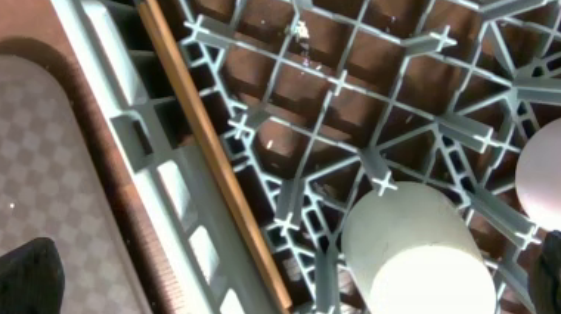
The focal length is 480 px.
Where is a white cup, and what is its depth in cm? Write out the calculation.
Position in the image: (409, 249)
Edges: (364, 298), (474, 244)
Size in the image = sqrt((474 - 364)**2 + (298 - 244)**2) = 123 px
Actual size ~ 5.9 cm
Depth = focal length * actual size / size in the image = 480 * 5.9 / 123 = 23.0 cm
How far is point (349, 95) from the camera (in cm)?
32.1
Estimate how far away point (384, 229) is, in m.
0.247
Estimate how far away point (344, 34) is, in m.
0.321
